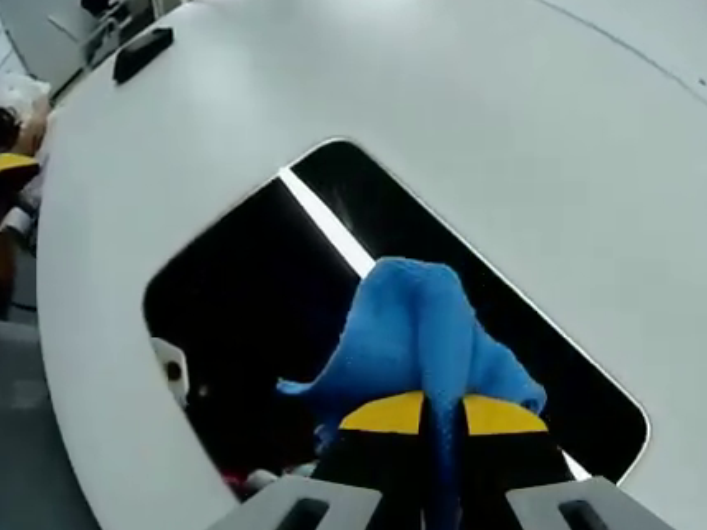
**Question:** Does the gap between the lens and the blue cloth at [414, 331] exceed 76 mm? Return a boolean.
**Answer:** True

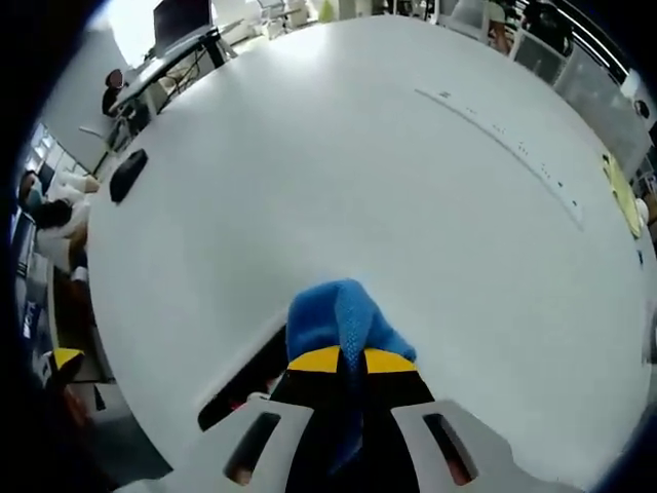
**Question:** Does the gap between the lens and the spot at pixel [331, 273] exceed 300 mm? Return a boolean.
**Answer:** False

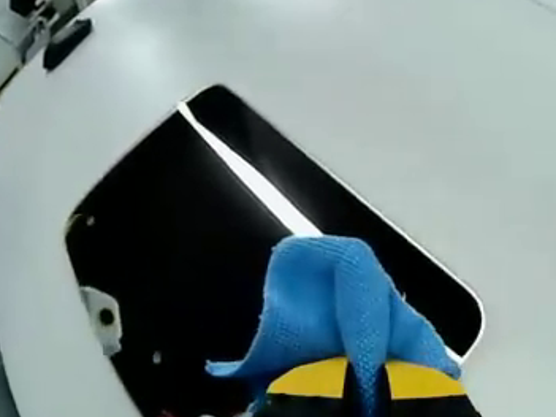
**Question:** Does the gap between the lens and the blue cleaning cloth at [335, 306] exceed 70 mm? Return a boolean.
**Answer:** True

